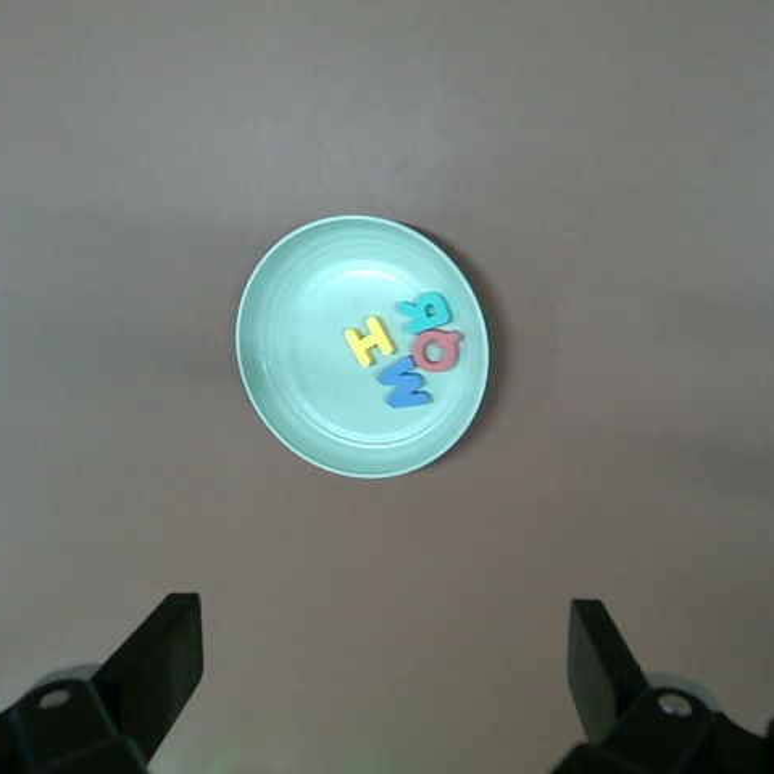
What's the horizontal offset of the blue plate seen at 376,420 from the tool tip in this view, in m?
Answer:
0.030m left or so.
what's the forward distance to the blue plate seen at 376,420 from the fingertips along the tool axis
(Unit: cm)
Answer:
Looks like 33.7cm.
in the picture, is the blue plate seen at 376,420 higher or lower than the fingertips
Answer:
In the picture, the blue plate seen at 376,420 appears higher than the fingertips.
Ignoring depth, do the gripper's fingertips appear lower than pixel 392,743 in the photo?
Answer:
No.
